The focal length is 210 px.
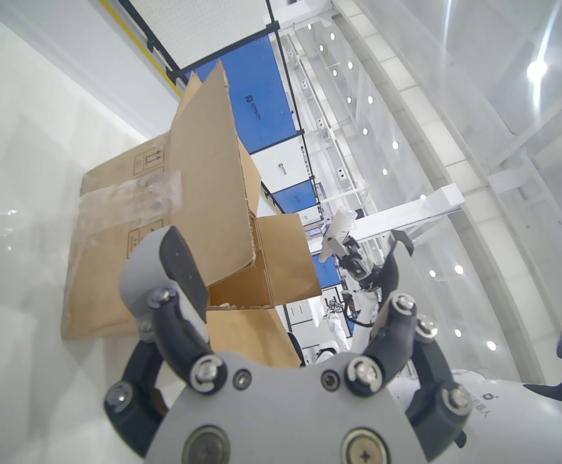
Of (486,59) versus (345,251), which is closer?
(345,251)

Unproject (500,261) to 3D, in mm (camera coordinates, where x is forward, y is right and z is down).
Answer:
(3668, 4010, 556)

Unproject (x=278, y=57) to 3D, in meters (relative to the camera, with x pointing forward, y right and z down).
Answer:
(2.241, -0.084, -1.925)

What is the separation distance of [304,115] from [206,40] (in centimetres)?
481.9

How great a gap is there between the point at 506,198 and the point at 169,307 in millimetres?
5499

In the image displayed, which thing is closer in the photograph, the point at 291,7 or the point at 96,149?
the point at 96,149

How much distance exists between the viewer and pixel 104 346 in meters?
0.260

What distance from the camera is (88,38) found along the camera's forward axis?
3.842 feet

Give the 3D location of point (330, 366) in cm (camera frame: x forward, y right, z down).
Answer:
(6.1, 1.3, 4.0)

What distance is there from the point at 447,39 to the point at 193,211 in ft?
18.776

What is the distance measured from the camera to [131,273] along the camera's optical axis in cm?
8.1

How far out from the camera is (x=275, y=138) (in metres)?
3.140

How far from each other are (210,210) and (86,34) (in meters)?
1.969

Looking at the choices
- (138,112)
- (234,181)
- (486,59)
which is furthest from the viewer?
(486,59)

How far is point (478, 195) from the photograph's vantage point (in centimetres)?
394.3

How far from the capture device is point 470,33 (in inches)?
119.90

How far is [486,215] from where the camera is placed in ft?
12.639

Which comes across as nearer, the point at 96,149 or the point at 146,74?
the point at 96,149

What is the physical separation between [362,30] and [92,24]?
631.2 centimetres

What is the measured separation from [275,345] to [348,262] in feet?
0.762

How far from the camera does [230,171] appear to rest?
18.1 centimetres

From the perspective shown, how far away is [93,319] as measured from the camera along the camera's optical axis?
0.695 feet

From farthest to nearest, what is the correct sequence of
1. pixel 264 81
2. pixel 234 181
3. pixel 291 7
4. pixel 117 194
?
pixel 291 7, pixel 264 81, pixel 117 194, pixel 234 181
